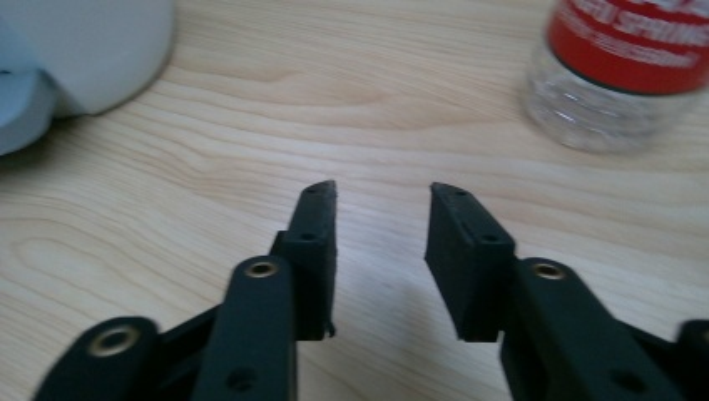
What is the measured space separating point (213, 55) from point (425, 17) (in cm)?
12.4

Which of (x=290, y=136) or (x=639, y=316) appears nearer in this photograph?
(x=639, y=316)

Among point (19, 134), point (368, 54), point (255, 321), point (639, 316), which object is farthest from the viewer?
point (368, 54)

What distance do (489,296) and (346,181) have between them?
86mm

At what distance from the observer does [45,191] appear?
153 millimetres

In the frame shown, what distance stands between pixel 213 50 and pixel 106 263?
128 mm

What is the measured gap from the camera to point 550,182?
0.480ft

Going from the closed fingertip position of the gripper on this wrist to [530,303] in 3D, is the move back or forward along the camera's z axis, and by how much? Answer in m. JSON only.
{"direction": "back", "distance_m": 0.050}

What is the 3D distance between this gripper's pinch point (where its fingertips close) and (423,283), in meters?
0.03

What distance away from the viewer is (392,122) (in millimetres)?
167

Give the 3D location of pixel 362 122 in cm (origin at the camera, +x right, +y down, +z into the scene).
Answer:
(0.4, -3.6, 16.8)

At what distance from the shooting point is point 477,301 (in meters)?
0.08

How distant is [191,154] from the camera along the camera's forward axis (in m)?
0.16

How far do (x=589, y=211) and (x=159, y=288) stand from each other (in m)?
0.16

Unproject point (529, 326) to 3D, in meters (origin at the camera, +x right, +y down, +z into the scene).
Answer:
(0.030, 0.022, 0.061)

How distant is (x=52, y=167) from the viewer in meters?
0.16

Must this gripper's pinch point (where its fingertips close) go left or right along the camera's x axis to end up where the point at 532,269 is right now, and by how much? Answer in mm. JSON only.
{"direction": "right", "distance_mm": 25}

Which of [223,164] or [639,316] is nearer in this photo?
[639,316]

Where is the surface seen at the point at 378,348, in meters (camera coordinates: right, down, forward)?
(0.008, 0.047, 0.114)

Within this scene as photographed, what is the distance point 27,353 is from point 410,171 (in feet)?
0.48

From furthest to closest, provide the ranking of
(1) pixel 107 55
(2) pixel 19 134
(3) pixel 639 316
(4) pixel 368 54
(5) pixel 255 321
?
(4) pixel 368 54, (1) pixel 107 55, (2) pixel 19 134, (3) pixel 639 316, (5) pixel 255 321

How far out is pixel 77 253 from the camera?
0.446ft

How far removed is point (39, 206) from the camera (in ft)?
0.49

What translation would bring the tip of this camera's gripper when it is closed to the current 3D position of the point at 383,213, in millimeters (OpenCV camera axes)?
(3, -2, 29)

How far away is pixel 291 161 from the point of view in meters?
0.16

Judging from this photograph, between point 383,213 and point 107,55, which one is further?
point 107,55

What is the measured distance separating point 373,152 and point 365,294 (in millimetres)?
63
